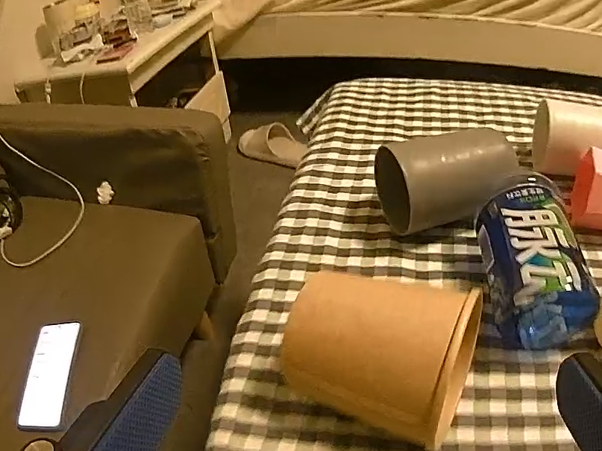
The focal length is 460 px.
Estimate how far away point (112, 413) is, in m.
0.08
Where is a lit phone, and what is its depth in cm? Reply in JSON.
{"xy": [48, 375], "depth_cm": 46.8}
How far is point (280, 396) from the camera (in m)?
0.26
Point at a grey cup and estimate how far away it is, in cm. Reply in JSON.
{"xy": [441, 177], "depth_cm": 32.9}
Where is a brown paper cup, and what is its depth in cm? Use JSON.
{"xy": [380, 356], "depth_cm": 20.7}
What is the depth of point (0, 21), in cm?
75.4
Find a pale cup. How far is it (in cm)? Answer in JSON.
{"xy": [586, 136], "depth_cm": 37.2}
